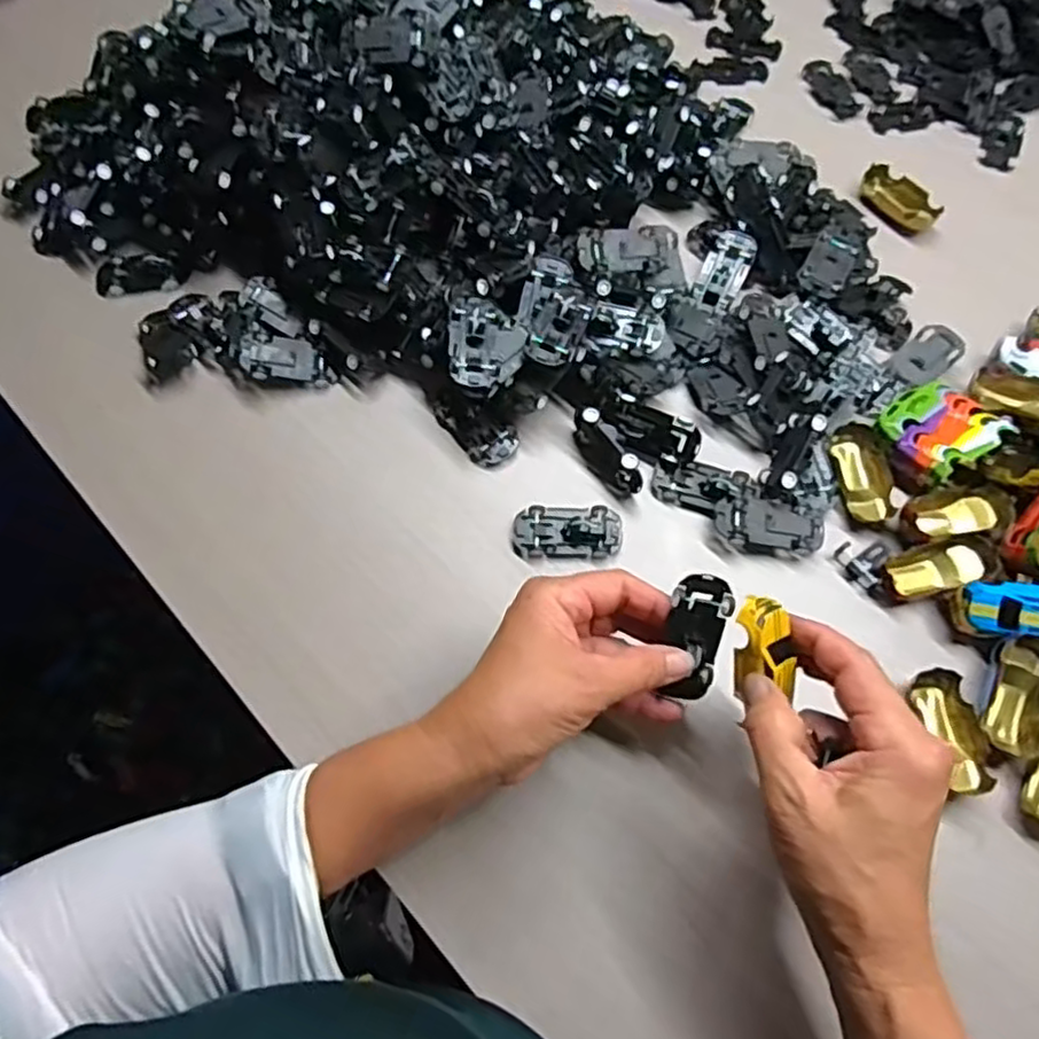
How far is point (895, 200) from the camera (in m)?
0.557
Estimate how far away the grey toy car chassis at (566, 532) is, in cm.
45.1
